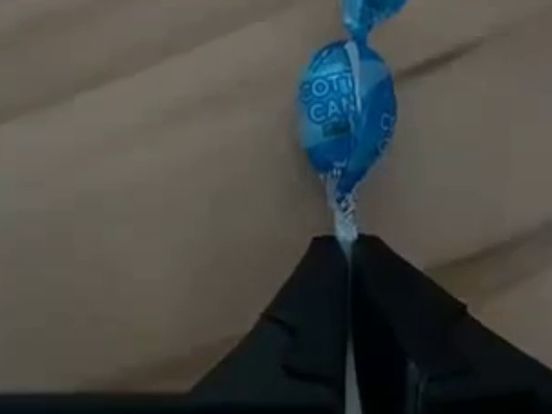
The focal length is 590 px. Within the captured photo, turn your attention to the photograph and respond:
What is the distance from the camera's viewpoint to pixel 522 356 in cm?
6.5

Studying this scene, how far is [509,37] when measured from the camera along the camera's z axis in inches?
4.62

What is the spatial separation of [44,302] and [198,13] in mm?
63

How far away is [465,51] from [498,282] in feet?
0.15

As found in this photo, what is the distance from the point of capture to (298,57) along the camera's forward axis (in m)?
0.12

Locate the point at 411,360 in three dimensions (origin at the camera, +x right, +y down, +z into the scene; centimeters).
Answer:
(1.5, 1.7, 6.5)

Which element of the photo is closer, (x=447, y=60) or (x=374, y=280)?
(x=374, y=280)

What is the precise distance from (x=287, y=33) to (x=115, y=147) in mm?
41

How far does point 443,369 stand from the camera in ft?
0.20

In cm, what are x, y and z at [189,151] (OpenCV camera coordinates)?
(-1.7, -1.1, 11.3)

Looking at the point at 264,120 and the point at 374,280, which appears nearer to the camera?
the point at 374,280

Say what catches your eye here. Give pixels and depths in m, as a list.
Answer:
- blue-wrapped lollipop (349, 113): 0.101 m

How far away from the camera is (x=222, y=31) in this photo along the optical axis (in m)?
0.12

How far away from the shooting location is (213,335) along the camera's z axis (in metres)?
0.11

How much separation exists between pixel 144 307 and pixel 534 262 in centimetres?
7.6

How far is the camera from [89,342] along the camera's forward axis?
4.35 inches

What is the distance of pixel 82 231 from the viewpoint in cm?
11.1
